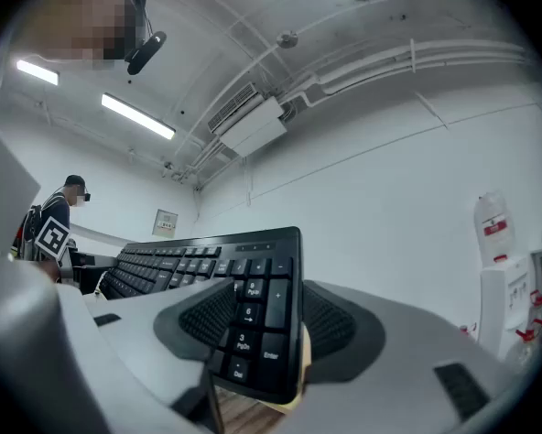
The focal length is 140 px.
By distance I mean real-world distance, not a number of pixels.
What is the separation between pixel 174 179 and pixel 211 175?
90.5 cm

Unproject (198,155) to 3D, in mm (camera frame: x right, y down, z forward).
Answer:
(-1489, -1267, 2442)

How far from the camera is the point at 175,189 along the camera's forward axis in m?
2.72

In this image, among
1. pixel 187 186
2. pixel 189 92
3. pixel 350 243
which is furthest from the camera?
pixel 187 186

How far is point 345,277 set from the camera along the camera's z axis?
102.0 cm

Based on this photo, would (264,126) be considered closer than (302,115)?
Yes

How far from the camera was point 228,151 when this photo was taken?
2.43 meters

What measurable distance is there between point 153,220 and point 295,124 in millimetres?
3154

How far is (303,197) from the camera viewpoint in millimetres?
1486

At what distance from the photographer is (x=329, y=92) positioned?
3.664 ft

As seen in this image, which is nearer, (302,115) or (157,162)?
(302,115)

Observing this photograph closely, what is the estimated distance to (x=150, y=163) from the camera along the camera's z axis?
2.14m

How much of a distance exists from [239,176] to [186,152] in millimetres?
1270

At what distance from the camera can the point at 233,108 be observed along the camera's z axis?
54.65 inches

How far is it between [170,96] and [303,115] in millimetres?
2112

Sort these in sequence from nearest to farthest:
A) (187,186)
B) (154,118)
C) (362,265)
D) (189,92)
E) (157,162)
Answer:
(362,265), (154,118), (189,92), (157,162), (187,186)

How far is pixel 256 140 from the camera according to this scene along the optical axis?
183.0 centimetres

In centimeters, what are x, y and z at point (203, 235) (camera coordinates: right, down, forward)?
(-137.2, 39.4, 261.2)

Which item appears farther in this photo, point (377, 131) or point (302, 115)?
point (302, 115)

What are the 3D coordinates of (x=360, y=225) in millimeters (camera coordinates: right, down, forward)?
(762, 79, 1067)

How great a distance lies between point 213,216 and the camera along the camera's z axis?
2.56 m

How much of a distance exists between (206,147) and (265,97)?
4.490ft

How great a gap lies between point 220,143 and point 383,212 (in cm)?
245.8
